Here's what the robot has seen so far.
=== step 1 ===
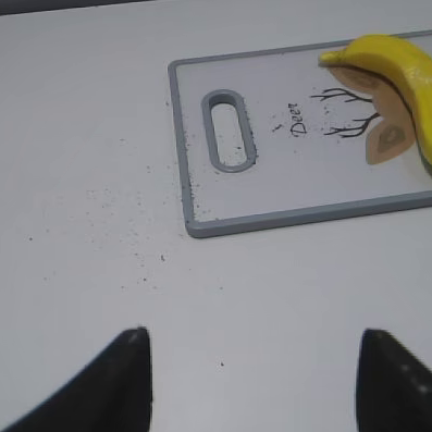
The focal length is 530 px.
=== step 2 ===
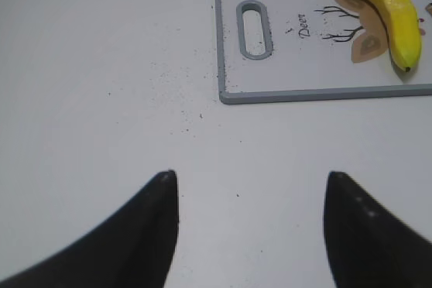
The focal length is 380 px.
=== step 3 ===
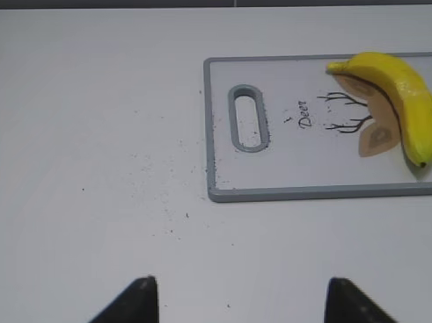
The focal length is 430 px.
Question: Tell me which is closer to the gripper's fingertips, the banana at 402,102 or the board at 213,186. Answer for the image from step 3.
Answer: The board

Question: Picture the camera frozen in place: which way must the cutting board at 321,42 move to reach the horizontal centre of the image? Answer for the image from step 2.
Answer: Left

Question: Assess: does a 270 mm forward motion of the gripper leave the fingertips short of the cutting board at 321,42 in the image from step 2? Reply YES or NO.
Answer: YES

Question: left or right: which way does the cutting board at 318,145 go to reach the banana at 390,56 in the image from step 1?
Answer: Right

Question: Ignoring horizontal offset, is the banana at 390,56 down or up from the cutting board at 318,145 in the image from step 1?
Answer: Up

